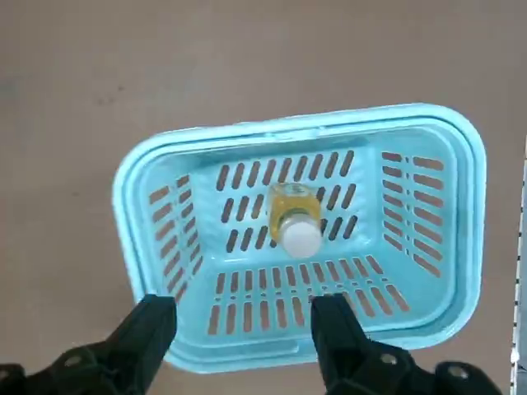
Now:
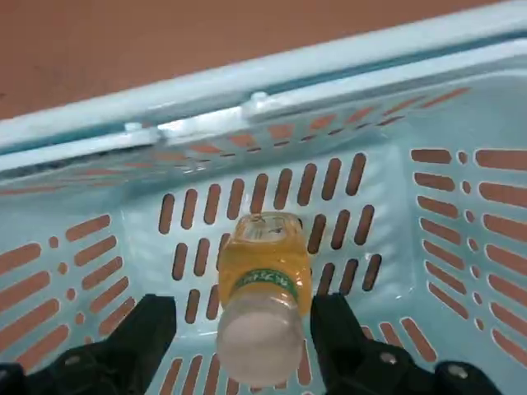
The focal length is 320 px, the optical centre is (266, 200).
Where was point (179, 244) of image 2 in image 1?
[228, 199]
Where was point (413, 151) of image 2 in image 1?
[383, 153]
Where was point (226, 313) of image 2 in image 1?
[286, 224]
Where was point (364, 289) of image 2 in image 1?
[344, 237]
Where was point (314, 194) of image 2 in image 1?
[319, 173]
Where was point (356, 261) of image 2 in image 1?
[341, 218]
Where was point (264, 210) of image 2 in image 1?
[287, 181]
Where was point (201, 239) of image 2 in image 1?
[243, 196]
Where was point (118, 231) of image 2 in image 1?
[192, 186]
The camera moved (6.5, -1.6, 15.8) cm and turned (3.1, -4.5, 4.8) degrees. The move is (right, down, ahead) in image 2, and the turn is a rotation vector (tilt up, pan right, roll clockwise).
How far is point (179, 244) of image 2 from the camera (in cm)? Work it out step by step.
Same point in image 1: (228, 199)
Lens distortion: small
Corrected for the turn = (228, 199) rotated by (-3.1, 4.5, -4.8) degrees = (254, 218)
Parallax in x = 254 − 179 = 75 px
Pixels from centre = 254 − 266 = -12 px
Depth = (focal length × move right − pixels from centre × move ahead) ÷ parallax = (320 × 6.5 − (-12) × 15.8) ÷ 75 = (2080 − (-189.6)) ÷ 75 = 2269.6 ÷ 75 = 30.3 cm
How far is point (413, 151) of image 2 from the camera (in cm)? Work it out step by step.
Same point in image 1: (383, 153)
Lens distortion: small
Corrected for the turn = (383, 153) rotated by (-3.1, 4.5, -4.8) degrees = (408, 158)
Parallax in y = 158 − 151 = 7 px, too small to triangulate
Depth by eye ≈ 25.1 cm
